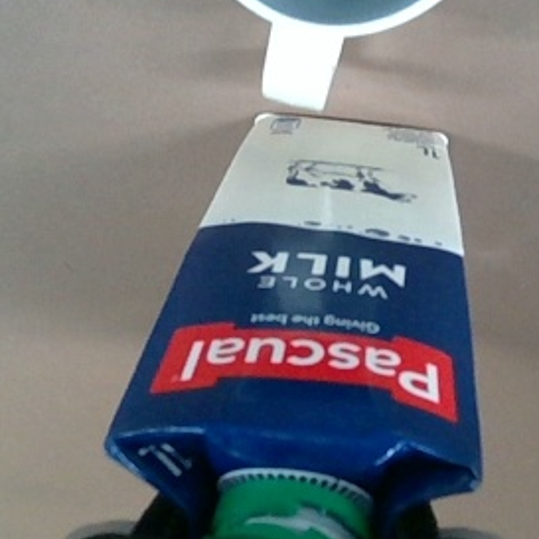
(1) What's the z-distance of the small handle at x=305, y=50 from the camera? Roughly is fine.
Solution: 21 cm
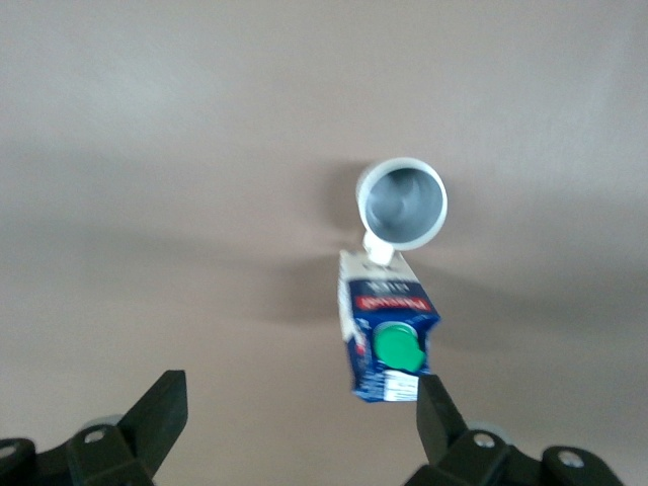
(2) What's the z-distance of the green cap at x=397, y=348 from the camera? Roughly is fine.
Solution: 30 cm
